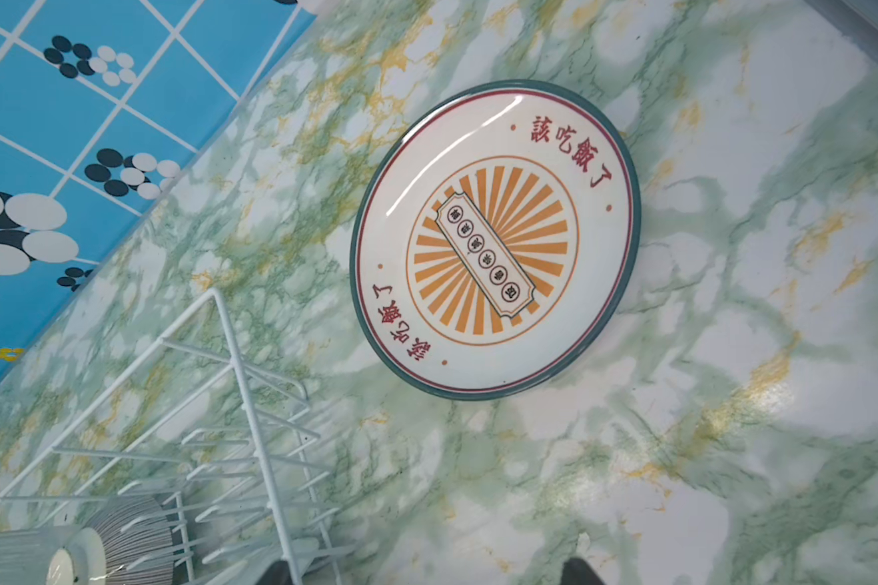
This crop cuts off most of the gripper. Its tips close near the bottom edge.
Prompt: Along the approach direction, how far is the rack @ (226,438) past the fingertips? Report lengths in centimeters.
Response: 26.3 cm

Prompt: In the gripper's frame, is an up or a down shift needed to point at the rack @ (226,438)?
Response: down

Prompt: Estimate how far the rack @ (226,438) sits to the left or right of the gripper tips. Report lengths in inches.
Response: left: 7.0 in

